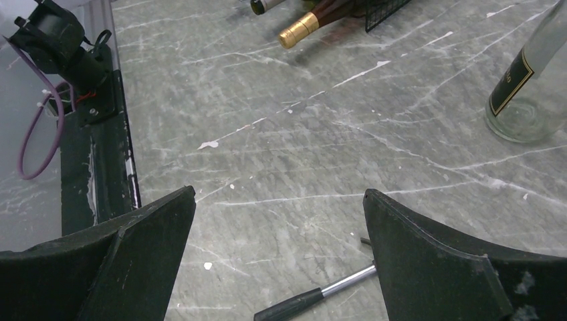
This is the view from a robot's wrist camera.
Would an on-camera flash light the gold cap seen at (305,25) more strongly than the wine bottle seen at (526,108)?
No
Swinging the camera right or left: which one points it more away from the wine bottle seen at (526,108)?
Left
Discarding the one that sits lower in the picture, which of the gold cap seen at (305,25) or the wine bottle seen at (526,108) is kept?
The gold cap
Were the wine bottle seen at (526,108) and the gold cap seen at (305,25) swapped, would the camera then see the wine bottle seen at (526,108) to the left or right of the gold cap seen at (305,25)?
Left
